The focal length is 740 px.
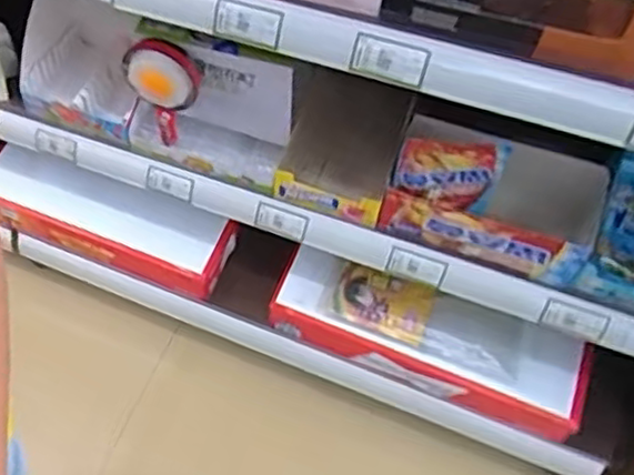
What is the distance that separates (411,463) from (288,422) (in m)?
0.188

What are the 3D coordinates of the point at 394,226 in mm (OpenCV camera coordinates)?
(84, -13, 859)

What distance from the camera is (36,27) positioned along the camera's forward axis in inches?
37.76

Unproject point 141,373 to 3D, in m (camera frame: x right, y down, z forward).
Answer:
(-0.284, 0.219, 1.179)

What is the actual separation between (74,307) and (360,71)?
0.757 metres

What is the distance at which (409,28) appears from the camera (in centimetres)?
63.4

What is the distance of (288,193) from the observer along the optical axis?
0.875m

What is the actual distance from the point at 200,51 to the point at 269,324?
41.7 cm

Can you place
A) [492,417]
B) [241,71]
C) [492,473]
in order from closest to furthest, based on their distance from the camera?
1. [241,71]
2. [492,417]
3. [492,473]

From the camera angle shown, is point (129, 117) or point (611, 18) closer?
point (611, 18)

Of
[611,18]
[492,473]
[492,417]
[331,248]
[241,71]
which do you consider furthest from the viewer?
[492,473]

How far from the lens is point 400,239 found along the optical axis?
869 millimetres

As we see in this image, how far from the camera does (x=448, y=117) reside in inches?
33.59

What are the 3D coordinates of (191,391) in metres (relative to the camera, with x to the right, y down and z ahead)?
(-0.201, 0.244, 1.176)

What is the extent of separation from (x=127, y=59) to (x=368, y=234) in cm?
33.9

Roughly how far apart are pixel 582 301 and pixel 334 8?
0.420 meters

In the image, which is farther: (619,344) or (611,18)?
(619,344)

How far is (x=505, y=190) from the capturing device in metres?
0.892

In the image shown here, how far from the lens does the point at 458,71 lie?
0.642 metres

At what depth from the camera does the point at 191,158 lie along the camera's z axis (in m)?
0.889

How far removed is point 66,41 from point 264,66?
34.5cm

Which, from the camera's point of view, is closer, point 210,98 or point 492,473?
point 210,98

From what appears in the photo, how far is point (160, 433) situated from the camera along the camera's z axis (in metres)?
1.156
